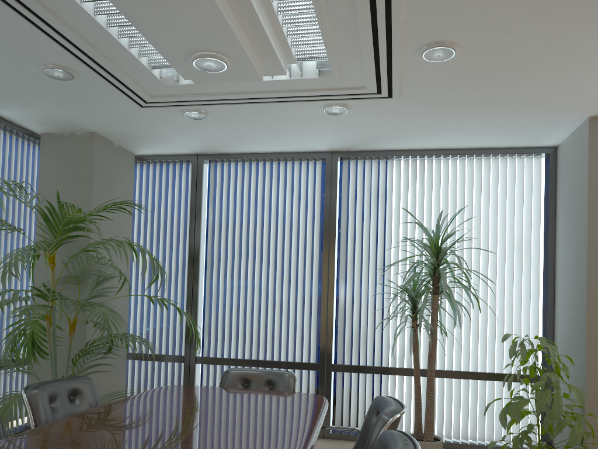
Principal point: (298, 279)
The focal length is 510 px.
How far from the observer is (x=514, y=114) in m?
4.27

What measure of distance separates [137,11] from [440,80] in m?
2.12

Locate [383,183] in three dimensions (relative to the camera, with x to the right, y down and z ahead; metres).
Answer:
(0.90, -1.02, 5.49)

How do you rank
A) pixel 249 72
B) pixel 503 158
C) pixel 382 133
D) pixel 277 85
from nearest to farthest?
pixel 249 72 → pixel 277 85 → pixel 382 133 → pixel 503 158

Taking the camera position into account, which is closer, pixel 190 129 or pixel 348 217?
pixel 190 129

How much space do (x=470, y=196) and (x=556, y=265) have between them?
108 cm

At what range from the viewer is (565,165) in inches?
190

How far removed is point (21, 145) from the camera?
5.21 metres

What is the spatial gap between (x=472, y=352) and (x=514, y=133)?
2.17m

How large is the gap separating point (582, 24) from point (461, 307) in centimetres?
257

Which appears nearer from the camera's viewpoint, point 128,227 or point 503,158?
point 503,158

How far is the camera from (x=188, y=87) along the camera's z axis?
3.91 meters

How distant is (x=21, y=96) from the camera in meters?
4.21

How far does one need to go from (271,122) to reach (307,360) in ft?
8.16

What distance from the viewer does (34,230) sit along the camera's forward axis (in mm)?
5427

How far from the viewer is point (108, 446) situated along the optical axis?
2.41 m

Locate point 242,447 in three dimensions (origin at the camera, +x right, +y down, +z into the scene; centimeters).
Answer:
(-27, 81, 247)

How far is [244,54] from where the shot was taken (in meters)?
2.95

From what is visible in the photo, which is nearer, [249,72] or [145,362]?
[249,72]

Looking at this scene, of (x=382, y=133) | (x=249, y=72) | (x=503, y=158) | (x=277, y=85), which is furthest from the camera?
(x=503, y=158)

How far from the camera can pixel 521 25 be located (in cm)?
289

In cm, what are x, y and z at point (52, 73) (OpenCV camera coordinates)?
(-175, -146, 367)

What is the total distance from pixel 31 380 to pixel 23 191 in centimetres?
184
